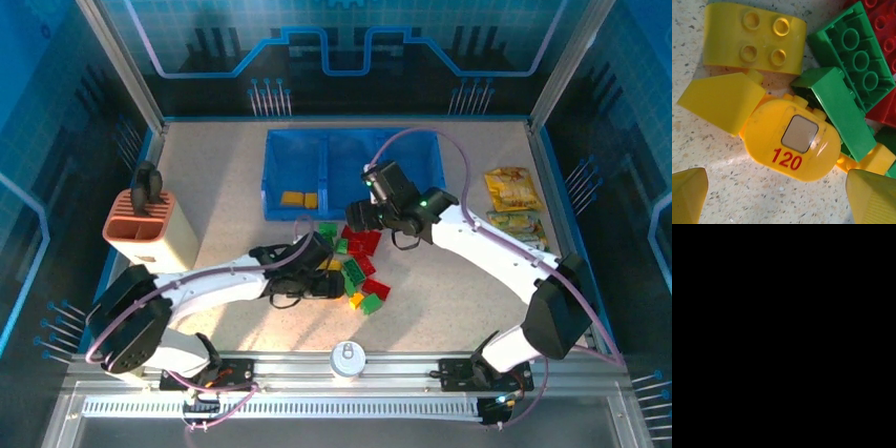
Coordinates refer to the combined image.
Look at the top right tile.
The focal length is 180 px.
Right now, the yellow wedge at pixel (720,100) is 4.8 cm from the gripper tips.
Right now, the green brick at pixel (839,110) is 5.3 cm from the gripper tips.
